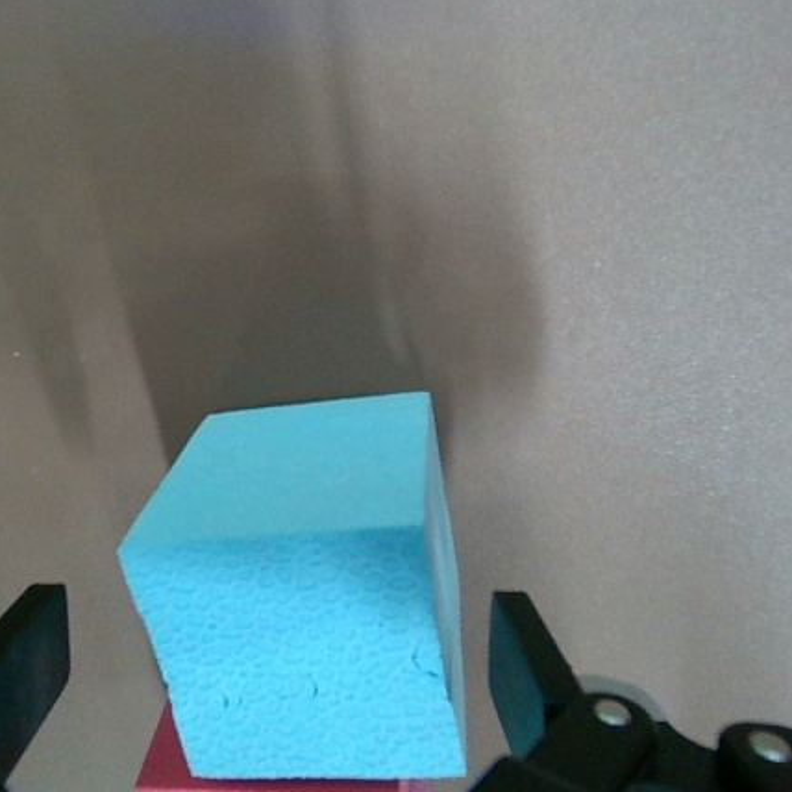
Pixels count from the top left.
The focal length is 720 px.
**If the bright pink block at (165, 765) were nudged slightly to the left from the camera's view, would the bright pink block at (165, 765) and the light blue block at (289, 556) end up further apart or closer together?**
Further apart

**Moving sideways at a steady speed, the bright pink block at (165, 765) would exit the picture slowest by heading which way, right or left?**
Right

